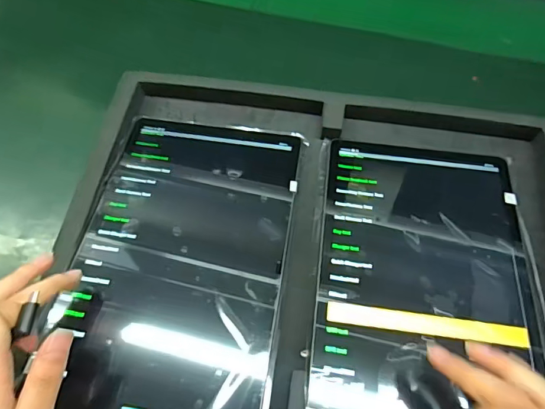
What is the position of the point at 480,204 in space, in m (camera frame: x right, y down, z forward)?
(0.183, -0.001, 0.378)

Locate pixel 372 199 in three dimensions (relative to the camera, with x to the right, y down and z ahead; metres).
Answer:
(0.088, -0.006, 0.382)

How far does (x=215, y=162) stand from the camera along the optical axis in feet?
1.329

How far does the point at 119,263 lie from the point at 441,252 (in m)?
0.262

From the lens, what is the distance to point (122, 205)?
0.386 metres

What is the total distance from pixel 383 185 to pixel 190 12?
1.300 ft

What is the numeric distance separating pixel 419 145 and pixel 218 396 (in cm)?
27.9

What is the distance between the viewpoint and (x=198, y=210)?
380 millimetres

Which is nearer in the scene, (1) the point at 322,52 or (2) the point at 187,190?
(2) the point at 187,190

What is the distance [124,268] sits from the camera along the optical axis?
35.8cm

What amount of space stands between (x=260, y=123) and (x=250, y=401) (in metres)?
0.244

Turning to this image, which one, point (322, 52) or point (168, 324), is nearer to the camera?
point (168, 324)

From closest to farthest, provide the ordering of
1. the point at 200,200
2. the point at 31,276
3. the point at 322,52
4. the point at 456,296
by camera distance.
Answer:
the point at 31,276 < the point at 456,296 < the point at 200,200 < the point at 322,52

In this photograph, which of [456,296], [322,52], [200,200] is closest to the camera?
[456,296]

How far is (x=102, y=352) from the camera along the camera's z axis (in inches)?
12.78

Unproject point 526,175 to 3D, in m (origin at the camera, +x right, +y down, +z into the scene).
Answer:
(0.237, -0.028, 0.396)

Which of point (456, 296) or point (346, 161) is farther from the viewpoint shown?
point (346, 161)

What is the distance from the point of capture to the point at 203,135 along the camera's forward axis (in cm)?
42.2

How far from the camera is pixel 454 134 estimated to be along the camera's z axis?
421 millimetres

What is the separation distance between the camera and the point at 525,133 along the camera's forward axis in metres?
0.399

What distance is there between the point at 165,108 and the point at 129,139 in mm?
50

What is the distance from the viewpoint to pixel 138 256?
1.187ft

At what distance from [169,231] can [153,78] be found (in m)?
0.167
